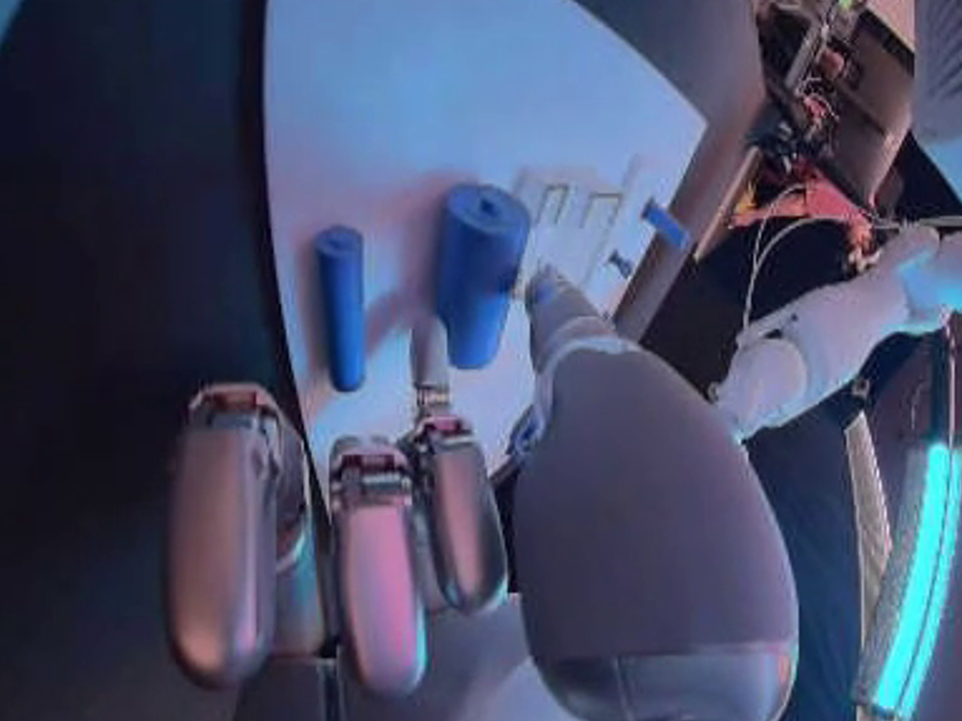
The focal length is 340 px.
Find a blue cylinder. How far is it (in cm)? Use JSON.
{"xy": [486, 229], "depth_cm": 11.0}
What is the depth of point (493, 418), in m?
0.307
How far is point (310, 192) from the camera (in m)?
0.083
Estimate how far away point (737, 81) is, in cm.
27.2
